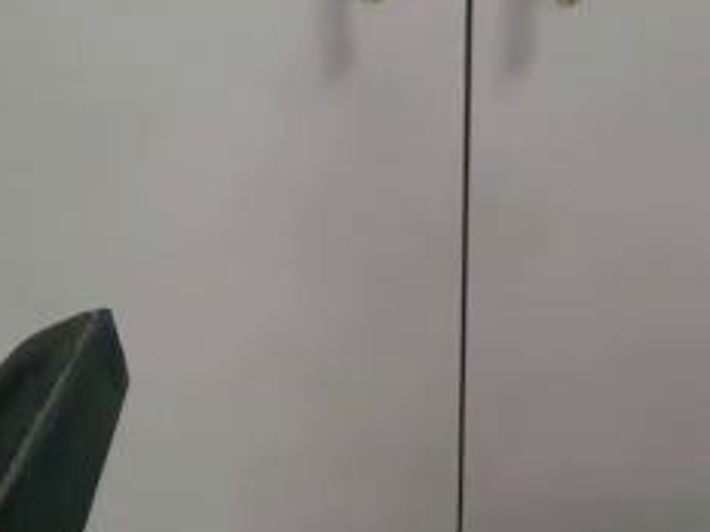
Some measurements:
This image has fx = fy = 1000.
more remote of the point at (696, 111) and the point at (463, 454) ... point at (463, 454)
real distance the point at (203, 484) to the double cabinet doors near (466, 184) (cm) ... 28
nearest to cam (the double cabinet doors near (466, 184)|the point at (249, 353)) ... double cabinet doors near (466, 184)
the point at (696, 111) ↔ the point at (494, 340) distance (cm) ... 17
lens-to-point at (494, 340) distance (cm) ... 55
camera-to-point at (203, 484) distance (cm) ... 64
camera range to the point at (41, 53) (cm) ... 47
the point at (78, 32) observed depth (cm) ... 46
